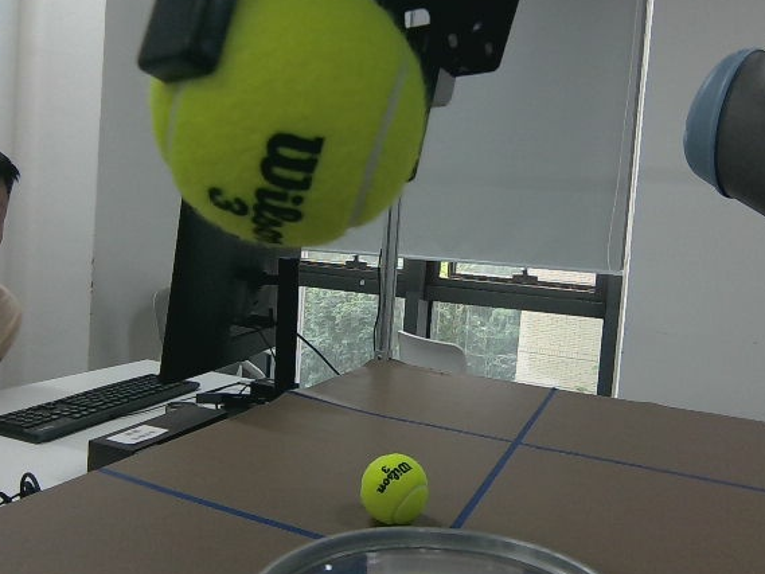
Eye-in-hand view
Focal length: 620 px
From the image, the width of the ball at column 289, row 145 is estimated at 6.5 centimetres.
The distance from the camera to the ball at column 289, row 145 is 13.5 centimetres.
